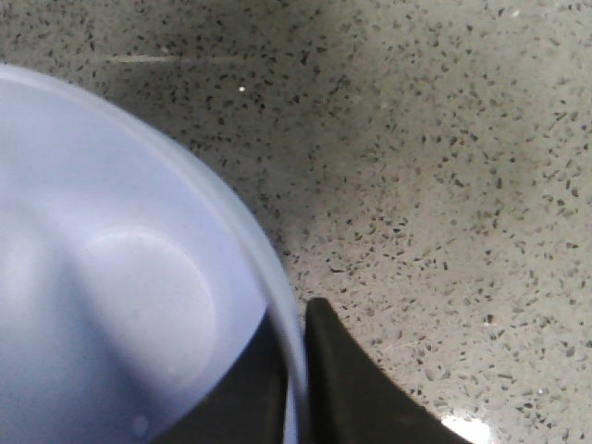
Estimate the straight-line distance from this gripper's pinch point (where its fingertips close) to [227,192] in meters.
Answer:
0.05

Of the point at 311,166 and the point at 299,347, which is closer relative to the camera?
the point at 299,347

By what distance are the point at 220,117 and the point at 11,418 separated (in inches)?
4.66

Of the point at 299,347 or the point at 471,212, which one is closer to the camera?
the point at 299,347

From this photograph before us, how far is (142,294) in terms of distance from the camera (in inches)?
5.87

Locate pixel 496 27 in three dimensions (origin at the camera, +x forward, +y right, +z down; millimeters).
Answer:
(153, 66, -62)

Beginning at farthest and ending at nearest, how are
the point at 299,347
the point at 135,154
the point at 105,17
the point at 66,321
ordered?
the point at 105,17
the point at 66,321
the point at 135,154
the point at 299,347

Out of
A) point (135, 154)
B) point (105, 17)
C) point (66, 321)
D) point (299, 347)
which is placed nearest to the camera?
point (299, 347)

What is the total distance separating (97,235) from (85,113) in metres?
0.05

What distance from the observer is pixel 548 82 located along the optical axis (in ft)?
0.50

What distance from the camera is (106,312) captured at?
0.15 metres

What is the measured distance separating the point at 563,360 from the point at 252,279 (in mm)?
108

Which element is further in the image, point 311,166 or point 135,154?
point 311,166

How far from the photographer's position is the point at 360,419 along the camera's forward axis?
6.6 centimetres

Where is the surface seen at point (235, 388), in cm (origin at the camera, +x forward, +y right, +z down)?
(7.6, -1.1, 2.9)

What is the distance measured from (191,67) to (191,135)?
2.5cm

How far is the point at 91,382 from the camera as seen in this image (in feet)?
0.49

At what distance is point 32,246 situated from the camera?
146 mm

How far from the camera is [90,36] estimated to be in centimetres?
17.1

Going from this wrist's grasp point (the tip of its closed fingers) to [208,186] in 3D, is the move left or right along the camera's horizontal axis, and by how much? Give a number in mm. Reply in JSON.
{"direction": "left", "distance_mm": 27}

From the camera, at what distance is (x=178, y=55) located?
0.546 feet

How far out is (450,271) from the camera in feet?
0.51

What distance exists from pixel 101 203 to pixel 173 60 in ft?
0.20

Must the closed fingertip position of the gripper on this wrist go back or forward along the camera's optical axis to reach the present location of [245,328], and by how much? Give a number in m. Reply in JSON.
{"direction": "forward", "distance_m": 0.022}

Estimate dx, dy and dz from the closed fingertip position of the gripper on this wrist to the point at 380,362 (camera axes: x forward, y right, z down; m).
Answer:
(0.043, 0.028, 0.021)

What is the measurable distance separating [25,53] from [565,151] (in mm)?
198

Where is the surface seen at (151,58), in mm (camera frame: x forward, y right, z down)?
(168, -55, -56)
